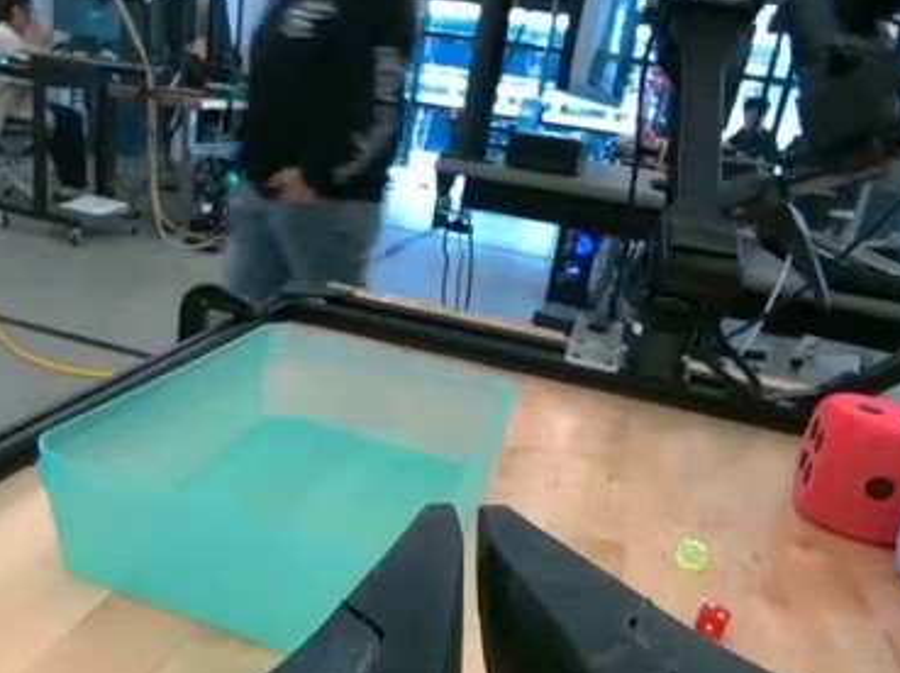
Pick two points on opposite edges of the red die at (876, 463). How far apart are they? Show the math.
Actual size ≈ 9.2 cm
Endpoints: (852, 537), (896, 405)
Size in the image = √((896 − 852)² + (537 − 405)²) = 139 px
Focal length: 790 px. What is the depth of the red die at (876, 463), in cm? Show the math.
Distance = focal length × actual size ÷ size in the image = 790 × 9.2 ÷ 139 = 52.3 cm
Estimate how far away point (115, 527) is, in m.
0.360
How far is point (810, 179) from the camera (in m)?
0.509
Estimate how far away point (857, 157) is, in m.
0.482
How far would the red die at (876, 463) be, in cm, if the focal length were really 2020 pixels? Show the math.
Distance = focal length × actual size ÷ size in the image = 2020 × 9.2 ÷ 139 = 133.7 cm
